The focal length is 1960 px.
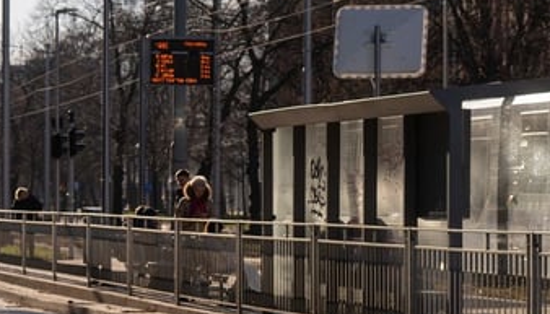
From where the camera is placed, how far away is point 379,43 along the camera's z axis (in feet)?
105

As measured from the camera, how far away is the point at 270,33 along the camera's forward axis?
64308mm

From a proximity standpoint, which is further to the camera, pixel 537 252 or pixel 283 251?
pixel 283 251

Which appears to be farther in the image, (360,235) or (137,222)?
(137,222)

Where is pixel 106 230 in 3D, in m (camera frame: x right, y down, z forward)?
(-2.40, 1.04, 27.91)

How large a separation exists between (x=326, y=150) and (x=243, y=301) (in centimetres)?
222

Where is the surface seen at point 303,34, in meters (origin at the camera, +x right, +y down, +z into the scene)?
(0.88, -3.78, 60.84)

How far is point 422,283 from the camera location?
16.9 m

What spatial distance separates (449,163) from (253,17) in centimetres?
4452

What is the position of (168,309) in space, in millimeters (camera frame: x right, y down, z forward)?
(-1300, 1866, 23921)

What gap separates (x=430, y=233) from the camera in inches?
664

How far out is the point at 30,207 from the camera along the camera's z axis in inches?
1558

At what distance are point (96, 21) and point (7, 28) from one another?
17375 millimetres

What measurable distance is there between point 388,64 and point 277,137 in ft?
36.9

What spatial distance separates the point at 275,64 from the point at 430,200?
45.1m

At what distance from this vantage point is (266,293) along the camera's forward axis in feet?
69.4

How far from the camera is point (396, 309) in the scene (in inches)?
695

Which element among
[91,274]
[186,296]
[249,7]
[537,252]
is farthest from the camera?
[249,7]

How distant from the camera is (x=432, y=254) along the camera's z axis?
16.6 meters

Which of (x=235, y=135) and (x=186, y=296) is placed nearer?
(x=186, y=296)

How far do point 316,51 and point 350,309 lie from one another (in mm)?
46187

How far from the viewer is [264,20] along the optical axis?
62.8 m

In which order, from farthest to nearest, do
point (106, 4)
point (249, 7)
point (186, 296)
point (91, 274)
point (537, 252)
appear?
1. point (249, 7)
2. point (106, 4)
3. point (91, 274)
4. point (186, 296)
5. point (537, 252)
